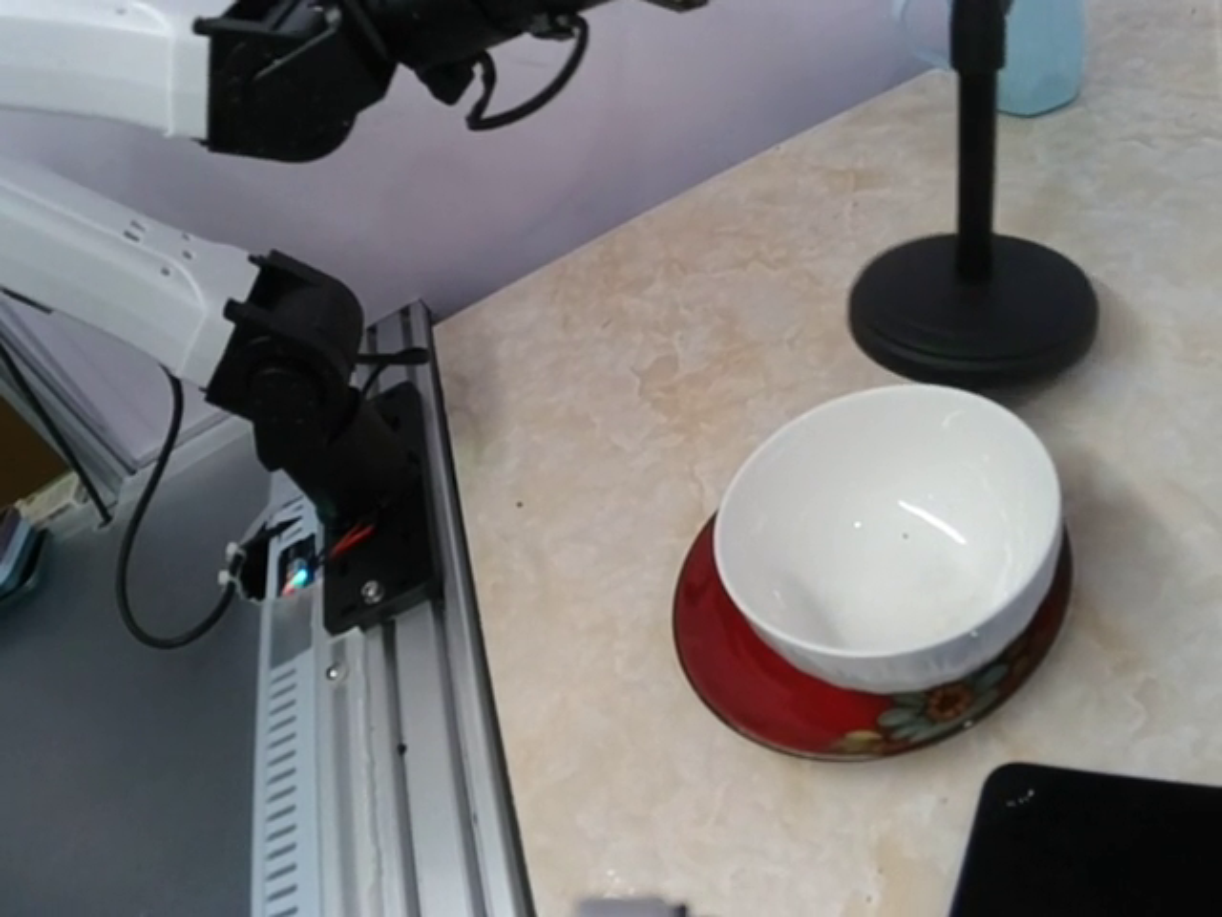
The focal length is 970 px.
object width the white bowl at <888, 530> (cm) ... 11.7
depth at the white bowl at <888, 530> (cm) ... 37.1
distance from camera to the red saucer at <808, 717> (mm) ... 343
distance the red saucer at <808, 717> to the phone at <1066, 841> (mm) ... 100
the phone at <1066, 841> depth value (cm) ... 27.9
